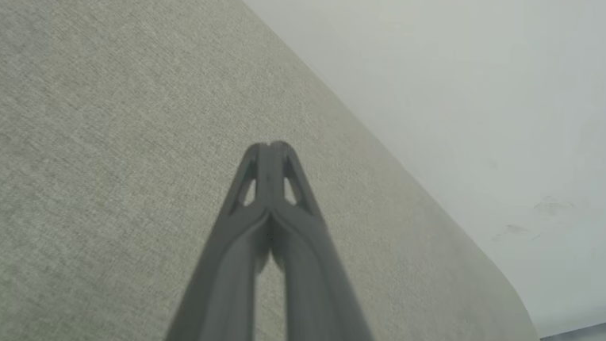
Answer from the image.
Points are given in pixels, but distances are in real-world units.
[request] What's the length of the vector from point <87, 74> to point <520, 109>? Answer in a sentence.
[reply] It's about 72 cm.
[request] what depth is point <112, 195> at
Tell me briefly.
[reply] About 18 cm from the camera.
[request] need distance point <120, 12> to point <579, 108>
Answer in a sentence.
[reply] It comes to 76 cm.
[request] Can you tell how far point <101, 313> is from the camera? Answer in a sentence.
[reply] The camera is 16 cm from point <101, 313>.
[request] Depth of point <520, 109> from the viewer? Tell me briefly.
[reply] Close to 70 cm.
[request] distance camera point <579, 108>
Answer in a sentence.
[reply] It's 69 cm away.
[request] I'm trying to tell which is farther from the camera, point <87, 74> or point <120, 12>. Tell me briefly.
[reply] Point <120, 12>, by depth.
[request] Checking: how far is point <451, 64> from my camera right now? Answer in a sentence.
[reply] The depth is 65 cm.
